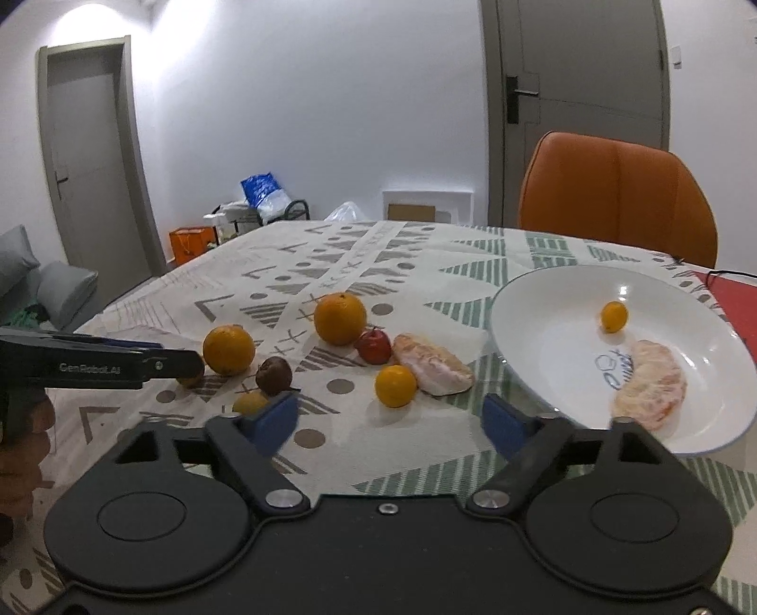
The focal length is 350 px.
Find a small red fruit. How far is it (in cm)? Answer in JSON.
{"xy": [374, 347], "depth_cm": 24.1}
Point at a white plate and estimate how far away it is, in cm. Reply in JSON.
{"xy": [548, 334], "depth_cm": 24.6}
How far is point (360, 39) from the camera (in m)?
1.376
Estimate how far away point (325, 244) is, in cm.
46.8
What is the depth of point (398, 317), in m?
0.289
